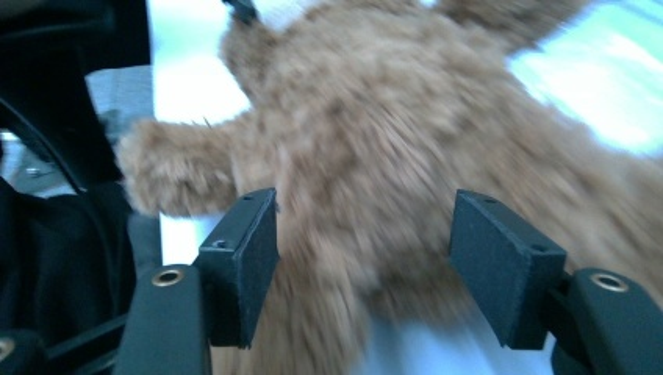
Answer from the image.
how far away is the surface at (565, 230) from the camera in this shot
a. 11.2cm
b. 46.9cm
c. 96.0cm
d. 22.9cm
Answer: a.
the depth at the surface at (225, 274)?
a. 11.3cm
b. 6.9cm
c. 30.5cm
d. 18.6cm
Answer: b.
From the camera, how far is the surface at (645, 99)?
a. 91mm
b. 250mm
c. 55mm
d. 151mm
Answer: b.
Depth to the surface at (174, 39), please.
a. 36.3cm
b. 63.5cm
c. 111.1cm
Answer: a.
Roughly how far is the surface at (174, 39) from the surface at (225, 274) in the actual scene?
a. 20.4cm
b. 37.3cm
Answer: b.
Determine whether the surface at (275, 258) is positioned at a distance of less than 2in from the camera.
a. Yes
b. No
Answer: b.
